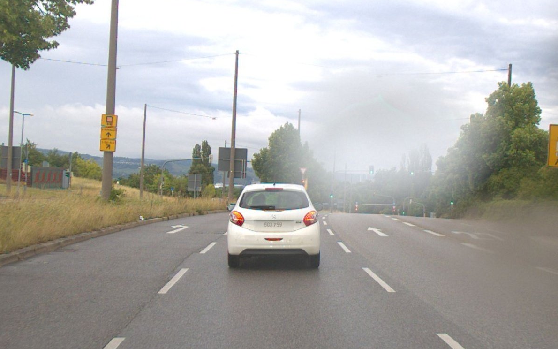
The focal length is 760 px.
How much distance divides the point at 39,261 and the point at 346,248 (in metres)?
6.98

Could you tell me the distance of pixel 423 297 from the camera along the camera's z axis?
411 inches

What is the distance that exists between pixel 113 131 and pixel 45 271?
17.1 meters

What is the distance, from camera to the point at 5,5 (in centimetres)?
1662

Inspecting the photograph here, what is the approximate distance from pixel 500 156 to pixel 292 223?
42.5m

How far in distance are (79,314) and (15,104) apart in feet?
193

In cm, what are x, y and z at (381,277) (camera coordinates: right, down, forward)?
(166, 159, 1220)

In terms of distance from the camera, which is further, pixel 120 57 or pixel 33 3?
pixel 120 57

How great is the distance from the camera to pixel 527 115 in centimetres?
5326

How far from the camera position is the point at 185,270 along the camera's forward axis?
13.1m

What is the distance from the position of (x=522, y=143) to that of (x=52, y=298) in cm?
4520

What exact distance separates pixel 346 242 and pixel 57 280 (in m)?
9.57

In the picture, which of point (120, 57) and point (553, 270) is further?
point (120, 57)

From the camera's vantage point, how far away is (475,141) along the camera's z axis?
54545 mm

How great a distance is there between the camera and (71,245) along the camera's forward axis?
18.1m

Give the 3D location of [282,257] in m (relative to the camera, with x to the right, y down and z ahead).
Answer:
(0.06, 1.31, 12.63)

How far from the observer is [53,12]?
18.7 m

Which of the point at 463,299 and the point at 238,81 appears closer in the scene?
the point at 463,299

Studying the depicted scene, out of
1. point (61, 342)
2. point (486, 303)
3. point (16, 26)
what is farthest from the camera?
point (16, 26)

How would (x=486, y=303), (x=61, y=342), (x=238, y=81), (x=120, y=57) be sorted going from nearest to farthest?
(x=61, y=342)
(x=486, y=303)
(x=120, y=57)
(x=238, y=81)

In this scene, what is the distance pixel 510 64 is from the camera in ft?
189

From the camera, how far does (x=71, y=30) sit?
18915mm

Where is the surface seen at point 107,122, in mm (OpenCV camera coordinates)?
(-6615, -1903, 29458)
